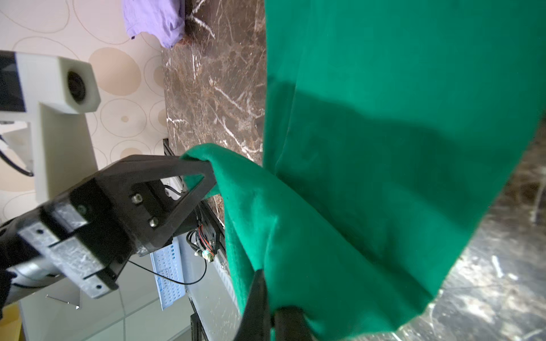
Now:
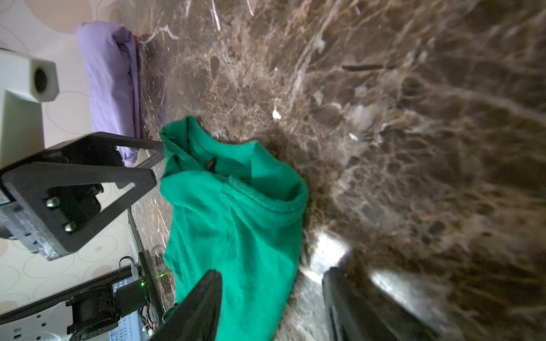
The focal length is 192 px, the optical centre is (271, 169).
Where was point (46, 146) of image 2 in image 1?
[77, 54]
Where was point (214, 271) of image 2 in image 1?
moved
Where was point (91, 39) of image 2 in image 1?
out of view
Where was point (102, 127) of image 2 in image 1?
[139, 5]
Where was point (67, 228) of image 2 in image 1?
moved
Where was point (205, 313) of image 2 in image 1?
on the gripper
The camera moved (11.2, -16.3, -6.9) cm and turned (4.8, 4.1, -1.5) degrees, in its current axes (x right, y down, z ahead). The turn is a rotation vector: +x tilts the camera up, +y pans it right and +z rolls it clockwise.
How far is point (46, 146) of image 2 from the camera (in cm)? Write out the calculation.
Match in image 1: (77, 54)
Lens distortion: small, but non-square pixels can throw off triangulation
Depth by eye ≈ 48.6 cm
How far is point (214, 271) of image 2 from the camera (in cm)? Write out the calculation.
Match in image 1: it moved, so can't triangulate
Depth by eye ≈ 9.0 cm
